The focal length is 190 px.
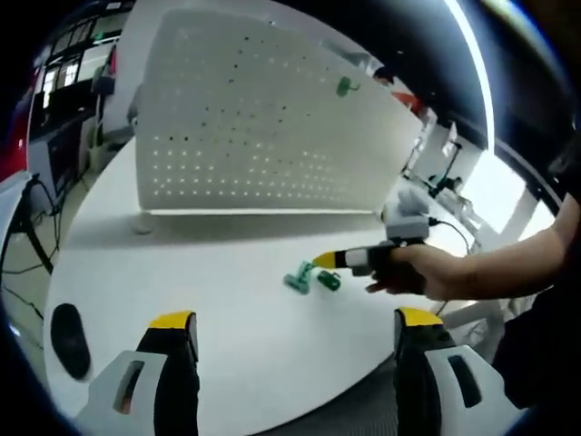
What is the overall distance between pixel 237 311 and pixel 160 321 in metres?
0.172

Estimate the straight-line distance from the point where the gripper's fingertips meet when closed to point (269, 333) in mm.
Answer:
141

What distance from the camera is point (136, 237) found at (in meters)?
0.252

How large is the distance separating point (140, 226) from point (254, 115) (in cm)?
28.3

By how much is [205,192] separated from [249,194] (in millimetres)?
90

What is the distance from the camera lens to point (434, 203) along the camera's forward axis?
1.446m

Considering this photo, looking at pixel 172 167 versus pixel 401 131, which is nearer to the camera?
pixel 172 167

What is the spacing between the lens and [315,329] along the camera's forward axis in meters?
0.248

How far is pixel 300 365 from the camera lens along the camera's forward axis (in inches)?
7.71

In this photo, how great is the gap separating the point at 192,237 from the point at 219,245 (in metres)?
0.053

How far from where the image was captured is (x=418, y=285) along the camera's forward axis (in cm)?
22.2

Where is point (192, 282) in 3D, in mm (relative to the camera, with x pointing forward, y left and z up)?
(240, 146, -87)

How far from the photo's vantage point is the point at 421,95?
2.968 meters

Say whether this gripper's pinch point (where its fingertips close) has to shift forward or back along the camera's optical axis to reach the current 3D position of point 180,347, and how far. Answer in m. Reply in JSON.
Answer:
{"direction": "back", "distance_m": 0.062}

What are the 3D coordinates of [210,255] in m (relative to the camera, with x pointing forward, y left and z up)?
(0.290, 0.136, -0.054)

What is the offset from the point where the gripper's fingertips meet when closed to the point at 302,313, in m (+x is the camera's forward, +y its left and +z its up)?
(0.140, -0.016, -0.085)

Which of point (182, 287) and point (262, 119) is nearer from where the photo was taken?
point (182, 287)

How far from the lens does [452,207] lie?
2521mm

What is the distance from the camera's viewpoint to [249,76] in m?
0.230

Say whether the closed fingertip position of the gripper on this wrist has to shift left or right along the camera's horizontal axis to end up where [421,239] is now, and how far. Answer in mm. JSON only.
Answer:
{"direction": "right", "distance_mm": 174}

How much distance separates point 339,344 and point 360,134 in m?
0.426

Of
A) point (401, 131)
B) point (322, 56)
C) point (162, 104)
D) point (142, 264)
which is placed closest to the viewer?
point (162, 104)

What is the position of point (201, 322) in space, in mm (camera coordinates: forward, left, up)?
(202, 117, -127)

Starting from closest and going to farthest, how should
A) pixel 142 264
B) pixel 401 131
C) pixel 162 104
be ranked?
pixel 162 104, pixel 142 264, pixel 401 131

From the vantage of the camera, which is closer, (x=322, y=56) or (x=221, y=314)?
(x=221, y=314)

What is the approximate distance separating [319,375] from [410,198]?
263 mm

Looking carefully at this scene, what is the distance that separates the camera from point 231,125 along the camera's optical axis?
0.276m
